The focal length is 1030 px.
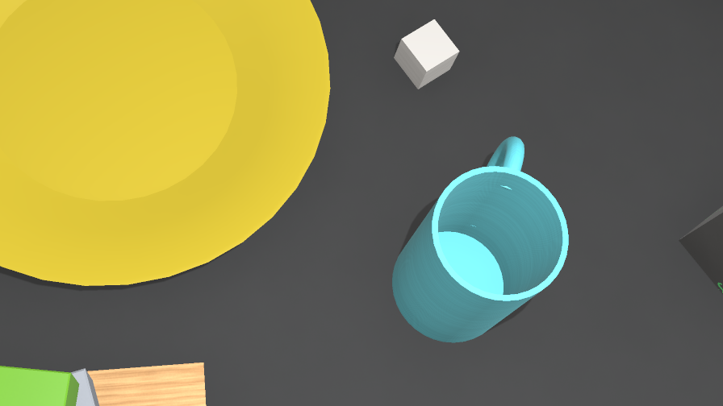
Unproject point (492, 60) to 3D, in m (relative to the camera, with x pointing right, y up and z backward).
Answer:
(0.085, 0.093, -0.668)

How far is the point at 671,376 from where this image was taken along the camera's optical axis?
0.62m

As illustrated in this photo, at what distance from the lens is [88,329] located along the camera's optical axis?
0.57 metres

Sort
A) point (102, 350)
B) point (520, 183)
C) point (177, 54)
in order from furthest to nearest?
point (177, 54)
point (102, 350)
point (520, 183)

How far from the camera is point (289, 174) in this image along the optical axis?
1.969ft

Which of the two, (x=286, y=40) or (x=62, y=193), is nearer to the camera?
(x=62, y=193)

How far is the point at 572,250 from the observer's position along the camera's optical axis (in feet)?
2.08

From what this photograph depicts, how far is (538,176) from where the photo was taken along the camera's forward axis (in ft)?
2.12

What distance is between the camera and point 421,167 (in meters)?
0.64

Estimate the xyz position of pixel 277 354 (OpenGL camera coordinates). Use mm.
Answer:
(-48, -86, -587)

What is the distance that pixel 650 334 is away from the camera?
2.050 feet

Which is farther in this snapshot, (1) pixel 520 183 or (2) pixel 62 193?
(2) pixel 62 193

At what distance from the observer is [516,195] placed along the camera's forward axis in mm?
544

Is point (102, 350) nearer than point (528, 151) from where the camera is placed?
Yes

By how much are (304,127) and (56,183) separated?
0.485 ft

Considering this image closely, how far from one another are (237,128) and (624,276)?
254 mm

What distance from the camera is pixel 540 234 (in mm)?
548

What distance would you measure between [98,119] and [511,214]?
0.25m

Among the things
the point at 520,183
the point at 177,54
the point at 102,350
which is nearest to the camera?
the point at 520,183

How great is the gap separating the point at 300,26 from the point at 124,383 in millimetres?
244

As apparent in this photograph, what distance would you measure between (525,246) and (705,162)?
6.77 inches

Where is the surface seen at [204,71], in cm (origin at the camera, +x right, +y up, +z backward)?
(-9.6, 8.1, -63.1)
